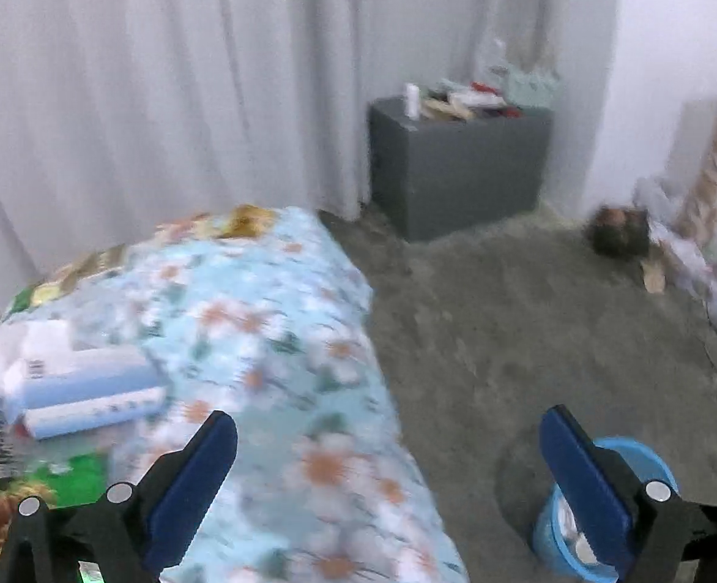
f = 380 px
Estimate depth: point 413,71. Report lengths in centimeters. Digits only. 115.2
Give the depth of point 438,484 relative to the camera. Report lengths in centimeters. Digits only. 66.1
Find the distance between point 198,57 and the camera. Report lengths in centimeters. Digits only. 83.5
Is point 590,492 less than 3cm away from where the picture was taken? (yes/no) No
checking depth order, point 562,215 or point 658,305 nearer the camera? point 658,305
How much distance separates the camera from point 155,409 (centimeters)? Digits only. 27.7
Give the 3D distance separating point 590,492 and point 658,305. Report lengths in centimeters. Digits only. 127.4
